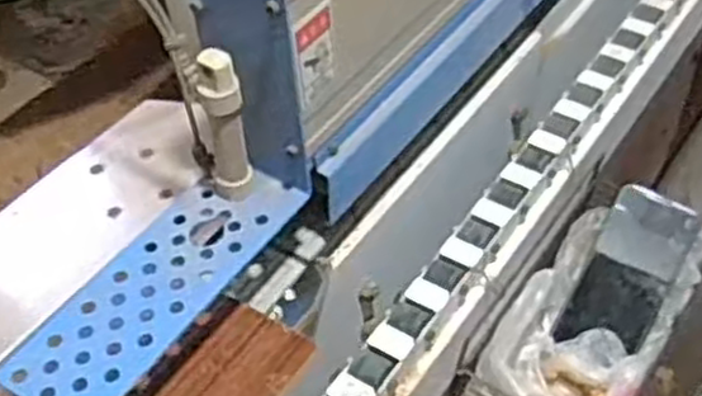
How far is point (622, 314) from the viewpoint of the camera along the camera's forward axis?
0.839m

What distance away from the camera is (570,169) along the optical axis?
31.91 inches

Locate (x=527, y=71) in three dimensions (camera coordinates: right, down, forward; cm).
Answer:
(18.6, -13.3, 97.5)

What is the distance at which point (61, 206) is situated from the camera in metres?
0.740

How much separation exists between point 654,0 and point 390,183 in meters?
0.377

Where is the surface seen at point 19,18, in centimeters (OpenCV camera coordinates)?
(-86.3, -46.7, 248.5)

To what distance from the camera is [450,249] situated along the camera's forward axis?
2.351 ft

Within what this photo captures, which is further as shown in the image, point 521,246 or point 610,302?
point 610,302

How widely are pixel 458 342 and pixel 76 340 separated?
0.925ft

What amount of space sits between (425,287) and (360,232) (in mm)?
83

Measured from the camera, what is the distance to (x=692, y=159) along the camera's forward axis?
2.204m

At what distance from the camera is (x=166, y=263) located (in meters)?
0.634

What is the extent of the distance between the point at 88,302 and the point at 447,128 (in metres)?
0.362

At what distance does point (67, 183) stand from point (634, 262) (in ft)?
1.633

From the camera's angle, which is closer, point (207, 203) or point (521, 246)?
point (207, 203)

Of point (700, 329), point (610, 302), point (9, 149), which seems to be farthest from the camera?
point (700, 329)

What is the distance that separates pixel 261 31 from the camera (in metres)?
0.592

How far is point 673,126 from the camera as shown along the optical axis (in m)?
1.834

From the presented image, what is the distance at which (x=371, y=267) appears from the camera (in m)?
0.910

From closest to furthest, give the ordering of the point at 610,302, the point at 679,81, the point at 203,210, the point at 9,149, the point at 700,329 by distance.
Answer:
the point at 203,210 → the point at 610,302 → the point at 9,149 → the point at 679,81 → the point at 700,329

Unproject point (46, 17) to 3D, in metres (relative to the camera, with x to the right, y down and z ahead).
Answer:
(-0.802, -0.475, 2.509)

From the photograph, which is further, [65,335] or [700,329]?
[700,329]

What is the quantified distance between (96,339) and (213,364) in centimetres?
8.1
